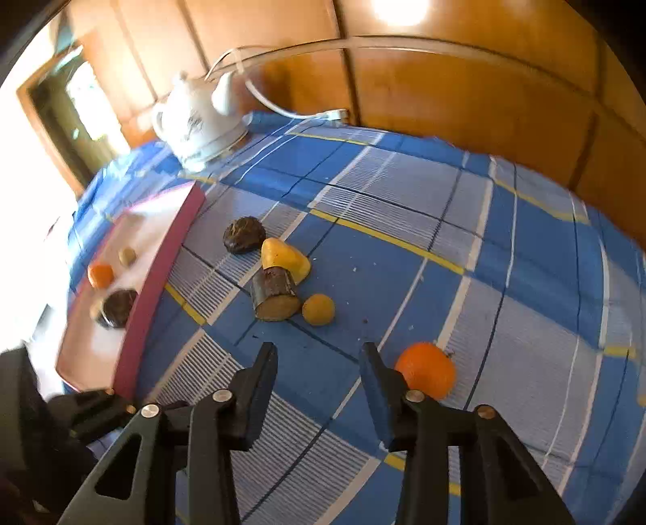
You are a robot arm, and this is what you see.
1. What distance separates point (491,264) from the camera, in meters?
~0.182 meters
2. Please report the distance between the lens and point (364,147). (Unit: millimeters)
~313 millimeters
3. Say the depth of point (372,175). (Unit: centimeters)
~27.3 centimeters
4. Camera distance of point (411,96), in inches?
~11.1 inches
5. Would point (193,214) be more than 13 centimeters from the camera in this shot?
Yep
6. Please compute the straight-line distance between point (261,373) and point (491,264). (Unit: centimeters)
~20.6 centimeters
